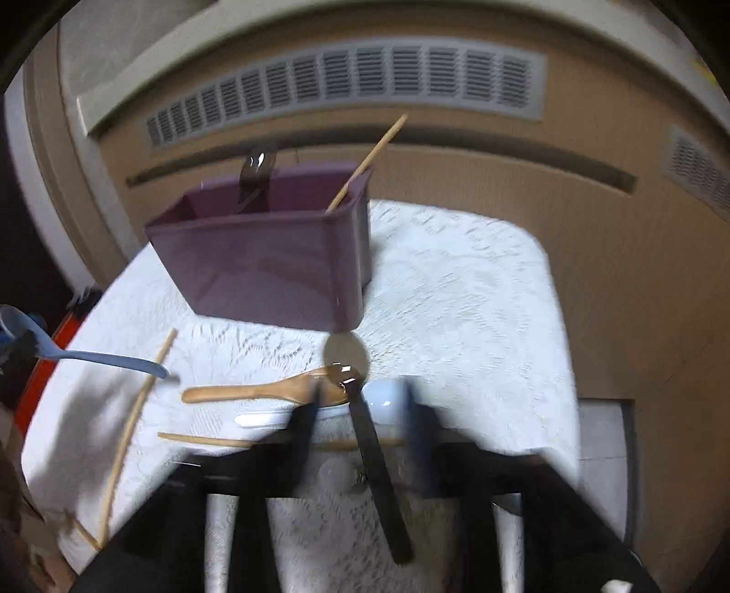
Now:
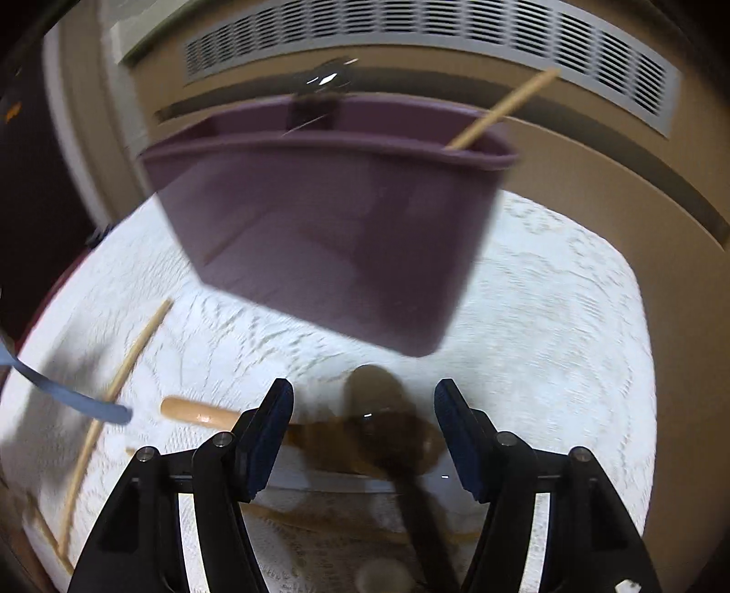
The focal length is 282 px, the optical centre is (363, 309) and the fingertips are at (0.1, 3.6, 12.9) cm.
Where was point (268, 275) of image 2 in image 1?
[242, 300]
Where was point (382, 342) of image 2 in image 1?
[320, 328]
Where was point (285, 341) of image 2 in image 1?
[259, 339]
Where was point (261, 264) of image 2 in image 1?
[237, 291]
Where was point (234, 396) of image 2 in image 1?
[233, 378]
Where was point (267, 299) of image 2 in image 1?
[243, 316]
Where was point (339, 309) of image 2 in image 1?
[291, 312]
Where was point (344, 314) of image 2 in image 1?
[294, 315]
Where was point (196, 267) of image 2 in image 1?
[190, 305]
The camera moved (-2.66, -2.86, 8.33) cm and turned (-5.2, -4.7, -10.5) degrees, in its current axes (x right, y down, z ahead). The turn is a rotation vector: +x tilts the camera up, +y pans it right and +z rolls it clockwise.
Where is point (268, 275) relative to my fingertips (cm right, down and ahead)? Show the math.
Same point in image 1: (242, 300)
Lens distortion: too large to triangulate
Depth by eye ≈ 14.0 cm
Right of the camera ≈ -4.9 cm
Down from the camera ≈ -1.8 cm
Offset = (right, down, depth) − fingertips = (-4.9, -1.8, 14.0) − (0.1, 3.6, 12.9) = (-5.0, -5.4, 1.1) cm
Between the fingers? no
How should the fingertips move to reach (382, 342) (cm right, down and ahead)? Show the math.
Same point in image 1: (320, 328)
Lens distortion: small
Corrected for the turn = (320, 328) rotated by (5.2, 4.7, 10.5) degrees = (343, 296)
Shift in y = 296 − 342 = -46 px
Pixels from centre = 296 − 309 = -13 px
Depth = (focal length × move down − pixels from centre × move ahead) / shift = (282 × (-2.86) − (-13) × 8.33) / (-46) = (-806.52 − (-108.29)) / (-46) = -698.23 / (-46) = 15.2 cm
Right of the camera = (x − centre x) × depth / focal length = (382 − 363) × 15.2 / 282 = 1.0 cm
Down from the camera = (y − centre y) × depth / focal length = (342 − 309) × 15.2 / 282 = 1.8 cm
Offset = (right, down, depth) − fingertips = (1.0, 1.8, 15.2) − (0.1, 3.6, 12.9) = (0.9, -1.8, 2.3) cm
Between the fingers? no
